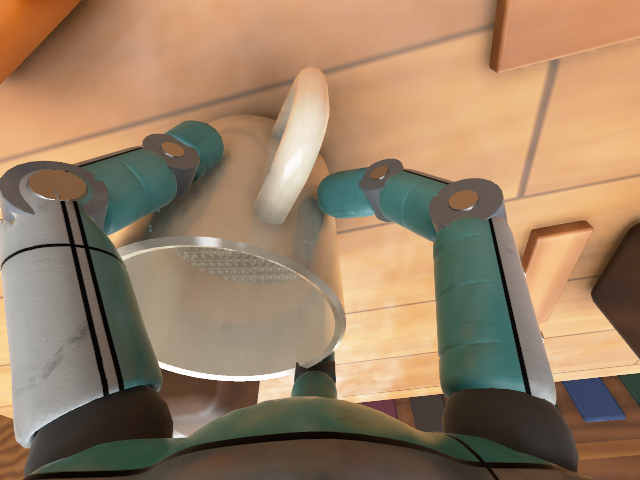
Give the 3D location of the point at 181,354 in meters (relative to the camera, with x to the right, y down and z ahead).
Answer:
(-0.063, 0.052, 0.139)

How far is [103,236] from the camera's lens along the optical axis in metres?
0.063

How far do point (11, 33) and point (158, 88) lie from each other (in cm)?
5.2

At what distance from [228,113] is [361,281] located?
0.157 meters

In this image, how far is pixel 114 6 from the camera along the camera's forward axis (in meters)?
0.123

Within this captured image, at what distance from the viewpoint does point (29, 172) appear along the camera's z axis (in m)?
0.063

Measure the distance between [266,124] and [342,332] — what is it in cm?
10.1

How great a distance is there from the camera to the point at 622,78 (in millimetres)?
145

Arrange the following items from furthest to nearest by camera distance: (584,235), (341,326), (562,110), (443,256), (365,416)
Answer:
(584,235) → (562,110) → (341,326) → (443,256) → (365,416)

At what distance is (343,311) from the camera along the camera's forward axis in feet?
0.348

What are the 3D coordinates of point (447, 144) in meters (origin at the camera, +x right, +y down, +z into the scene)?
(0.070, -0.052, 0.167)

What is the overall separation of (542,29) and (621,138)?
0.092 m

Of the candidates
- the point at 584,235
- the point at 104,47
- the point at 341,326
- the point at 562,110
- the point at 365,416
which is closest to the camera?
the point at 365,416

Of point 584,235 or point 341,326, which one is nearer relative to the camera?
point 341,326

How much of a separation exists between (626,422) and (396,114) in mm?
997

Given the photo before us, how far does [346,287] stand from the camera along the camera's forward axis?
25.2 centimetres

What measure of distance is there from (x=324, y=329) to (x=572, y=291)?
252 millimetres

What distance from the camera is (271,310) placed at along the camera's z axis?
0.543 feet

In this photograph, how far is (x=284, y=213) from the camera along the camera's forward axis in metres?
0.093

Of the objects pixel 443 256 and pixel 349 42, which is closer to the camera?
pixel 443 256

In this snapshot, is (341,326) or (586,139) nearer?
(341,326)

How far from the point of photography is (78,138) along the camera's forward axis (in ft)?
0.526

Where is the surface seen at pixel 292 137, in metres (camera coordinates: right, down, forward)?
(-0.007, -0.027, 0.080)
